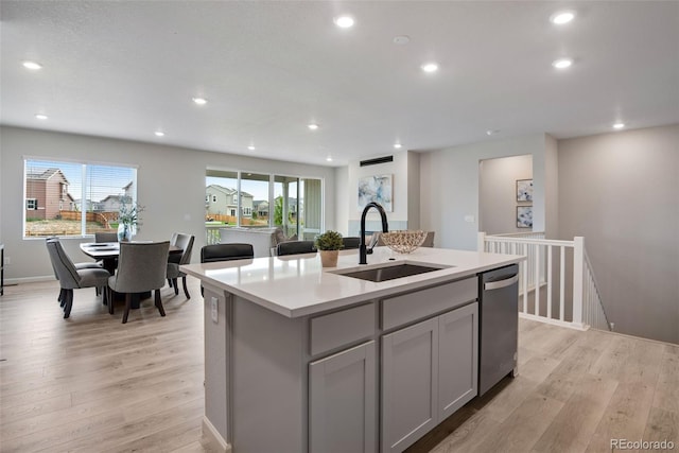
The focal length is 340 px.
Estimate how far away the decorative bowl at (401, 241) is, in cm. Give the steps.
Edge pixels: (380, 237), (427, 236)
True span ≈ 33.4 cm
Apparent span = √((427 - 380)² + (237 - 236)²) = 47 px
Distance from the camera = focal length × true span / apparent span = 340 × 33.4 / 47 = 241.6 cm
